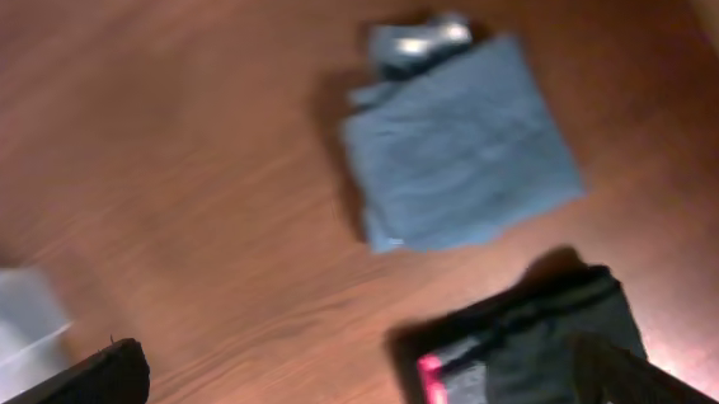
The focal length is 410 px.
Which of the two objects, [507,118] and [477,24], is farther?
[477,24]

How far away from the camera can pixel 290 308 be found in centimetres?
35.8

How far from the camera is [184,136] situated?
35.9 cm

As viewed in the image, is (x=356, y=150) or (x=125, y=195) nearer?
(x=356, y=150)

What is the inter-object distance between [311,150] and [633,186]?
0.279 metres

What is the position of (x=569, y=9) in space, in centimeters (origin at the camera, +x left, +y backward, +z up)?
(-18.1, -36.5, 16.6)

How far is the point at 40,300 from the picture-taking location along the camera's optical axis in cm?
35.5

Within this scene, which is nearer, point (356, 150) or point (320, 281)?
point (356, 150)

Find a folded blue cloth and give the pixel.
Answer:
(466, 144)

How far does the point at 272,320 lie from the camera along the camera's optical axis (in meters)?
0.358

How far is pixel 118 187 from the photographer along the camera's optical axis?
35.8 centimetres

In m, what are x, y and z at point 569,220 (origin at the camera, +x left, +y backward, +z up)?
(-0.181, -0.362, -0.016)

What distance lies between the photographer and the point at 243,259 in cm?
35.8

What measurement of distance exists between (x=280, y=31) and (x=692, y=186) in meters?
0.381

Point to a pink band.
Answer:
(436, 397)

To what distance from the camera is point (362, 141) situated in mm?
313

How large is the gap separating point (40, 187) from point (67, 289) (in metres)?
0.095

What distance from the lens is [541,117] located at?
336mm

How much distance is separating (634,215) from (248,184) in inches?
13.21
